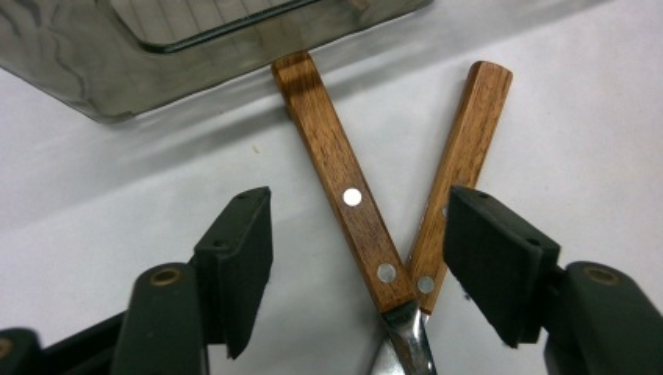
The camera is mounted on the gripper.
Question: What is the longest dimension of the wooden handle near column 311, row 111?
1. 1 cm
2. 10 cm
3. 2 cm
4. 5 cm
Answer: 2

